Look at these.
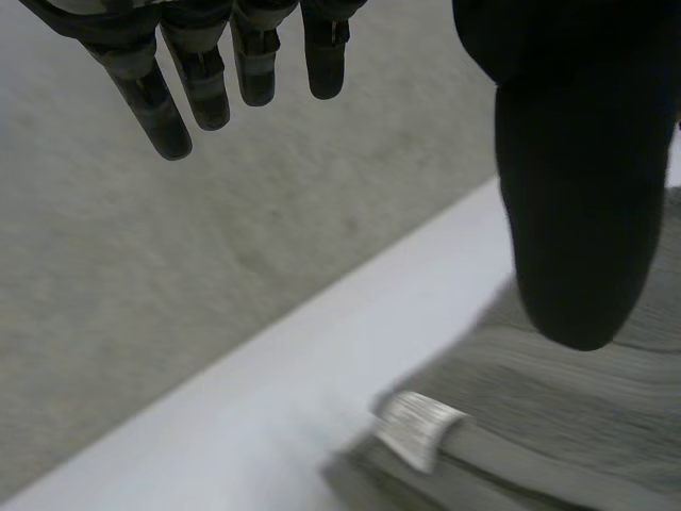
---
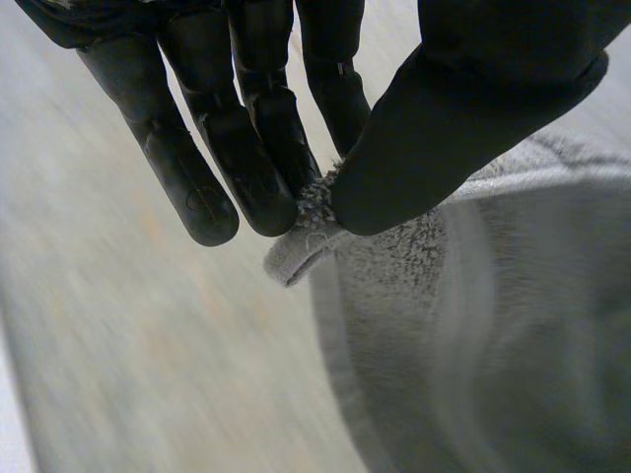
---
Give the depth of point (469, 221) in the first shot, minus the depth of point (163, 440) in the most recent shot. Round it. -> 0.21 m
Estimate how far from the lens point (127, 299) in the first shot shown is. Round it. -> 0.58 m
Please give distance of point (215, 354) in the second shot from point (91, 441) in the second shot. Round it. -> 0.18 m
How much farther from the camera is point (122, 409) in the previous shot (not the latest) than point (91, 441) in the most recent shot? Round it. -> 0.09 m
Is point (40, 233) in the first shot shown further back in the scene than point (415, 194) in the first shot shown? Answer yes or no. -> No
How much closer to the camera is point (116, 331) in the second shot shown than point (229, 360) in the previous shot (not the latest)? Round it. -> 0.09 m
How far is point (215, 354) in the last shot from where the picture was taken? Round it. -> 0.53 m
